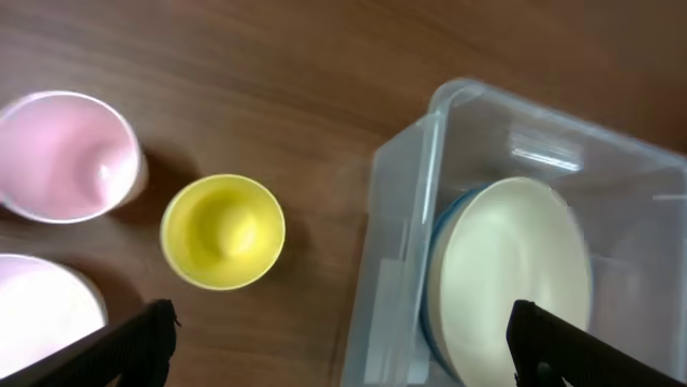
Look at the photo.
Lateral offset, tool tip to the pink cup seen at <64, 156>?
A. 209 mm right
B. 209 mm left
=> B.
If the end effector travels 280 mm straight along where it's pointed, does it stop short of the container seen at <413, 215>?
A. Yes
B. No
=> B.
What is the depth gap between the gripper fingertips and the pink cup seen at <64, 156>, along the approach direction only?
A. 173 mm
B. 364 mm
=> A.
Estimate the distance between the camera and the yellow cup seen at <222, 232>.
A. 152 mm
B. 305 mm
=> B.
Which way must you shift to be aligned with the yellow cup seen at <222, 232>: left or right?
A. right
B. left
=> B.
My fingers vs the container: how far apart, left to right?
A. 45 mm left
B. 45 mm right
=> B.
